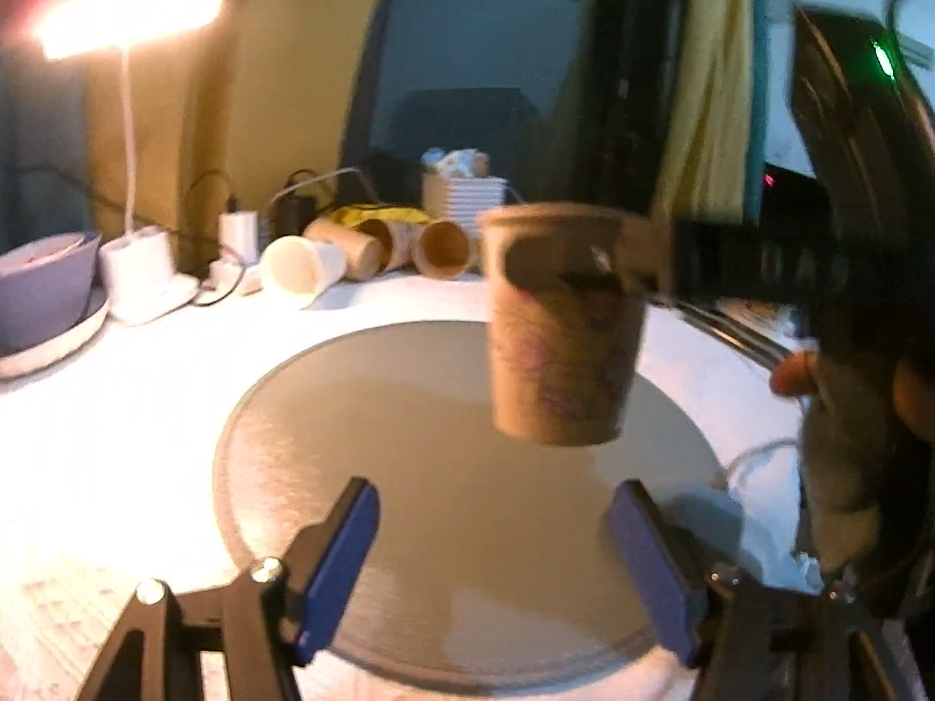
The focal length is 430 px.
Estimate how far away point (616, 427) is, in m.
0.153
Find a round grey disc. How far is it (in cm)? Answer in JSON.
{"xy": [492, 578], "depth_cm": 16.7}
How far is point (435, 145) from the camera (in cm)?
70.1
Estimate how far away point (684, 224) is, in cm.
7.2
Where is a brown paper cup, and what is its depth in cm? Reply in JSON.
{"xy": [562, 348], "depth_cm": 13.7}
